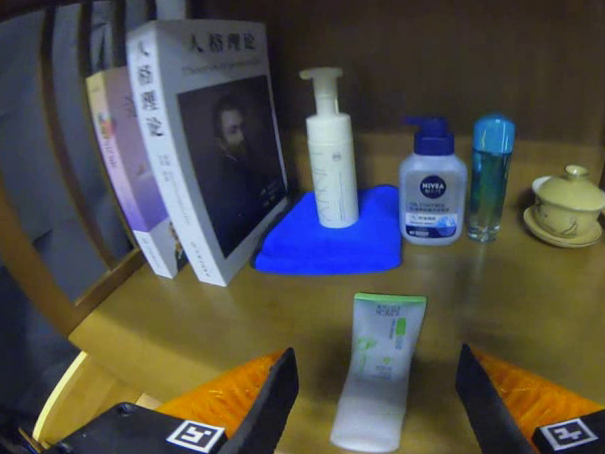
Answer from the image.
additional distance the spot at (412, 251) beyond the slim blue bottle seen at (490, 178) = 0.05 m
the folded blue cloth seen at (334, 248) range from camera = 0.29 m
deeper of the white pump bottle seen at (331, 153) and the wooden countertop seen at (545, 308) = The white pump bottle
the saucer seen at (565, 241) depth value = 0.23 m
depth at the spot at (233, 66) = 0.27 m
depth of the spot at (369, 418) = 0.14 m
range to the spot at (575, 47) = 0.20 m
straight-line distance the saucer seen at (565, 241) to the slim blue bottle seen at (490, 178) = 0.11 m
